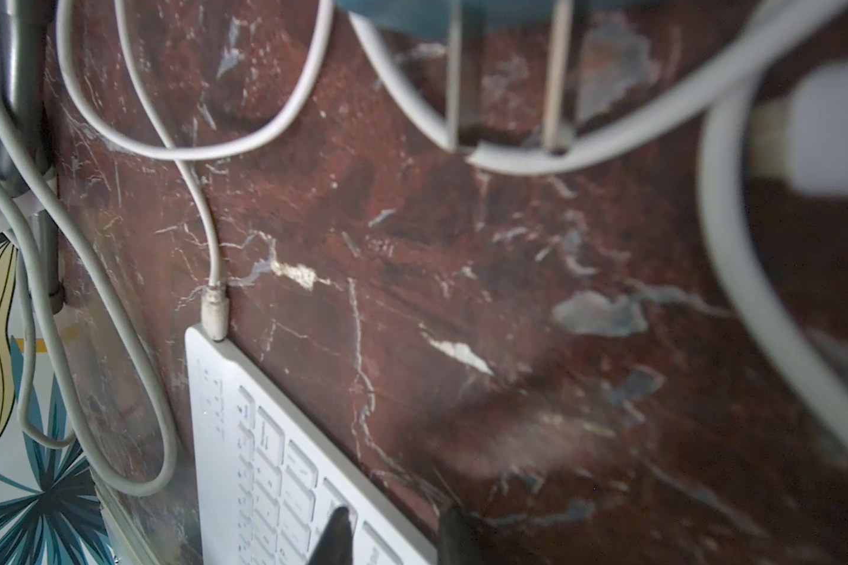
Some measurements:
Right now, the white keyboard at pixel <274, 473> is 6.4cm from the gripper tips.
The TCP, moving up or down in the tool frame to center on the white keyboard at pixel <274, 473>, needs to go 2.8cm down.
